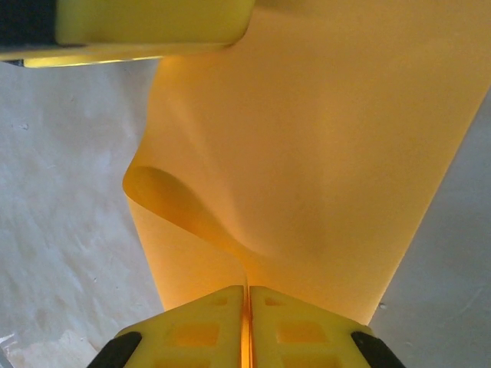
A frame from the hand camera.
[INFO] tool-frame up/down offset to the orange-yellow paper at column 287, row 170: Up: 4 centimetres.
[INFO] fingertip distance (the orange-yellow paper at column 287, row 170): 4 centimetres.
